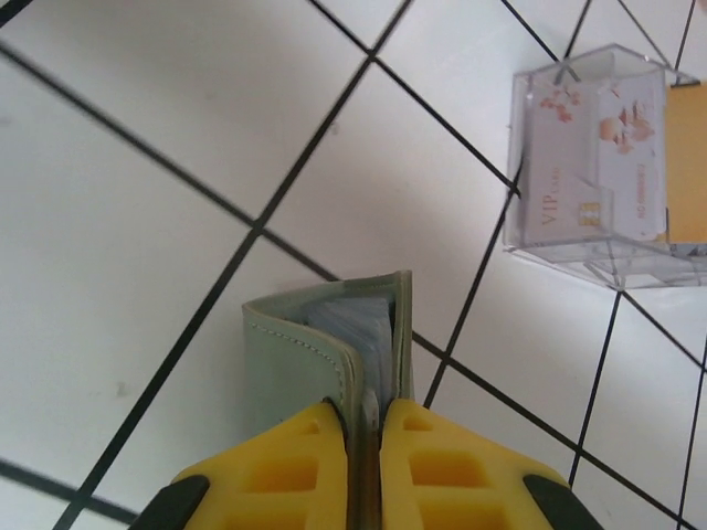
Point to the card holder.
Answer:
(315, 337)

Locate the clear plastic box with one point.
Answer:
[597, 166]

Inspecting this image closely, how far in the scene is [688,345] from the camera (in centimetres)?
29.2

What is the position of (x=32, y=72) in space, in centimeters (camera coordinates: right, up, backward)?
(-10.1, 6.2, -13.6)

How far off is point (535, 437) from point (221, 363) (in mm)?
158

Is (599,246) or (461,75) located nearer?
(599,246)

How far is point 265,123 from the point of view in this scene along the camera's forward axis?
170mm

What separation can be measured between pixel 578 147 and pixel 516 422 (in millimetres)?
140

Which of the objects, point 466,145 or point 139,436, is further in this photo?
point 466,145

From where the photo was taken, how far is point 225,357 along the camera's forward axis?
5.95 inches

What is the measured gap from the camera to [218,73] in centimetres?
16.4

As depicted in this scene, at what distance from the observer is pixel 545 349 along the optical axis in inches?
8.89

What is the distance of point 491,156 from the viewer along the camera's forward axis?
0.743 ft

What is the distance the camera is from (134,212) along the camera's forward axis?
144 mm

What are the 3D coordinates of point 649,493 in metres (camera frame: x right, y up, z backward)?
(0.171, -0.129, -0.250)

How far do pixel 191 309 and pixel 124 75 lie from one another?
3.29 inches

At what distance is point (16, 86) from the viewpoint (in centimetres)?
13.3

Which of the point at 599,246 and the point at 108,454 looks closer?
the point at 108,454

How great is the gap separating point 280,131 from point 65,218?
0.081 m
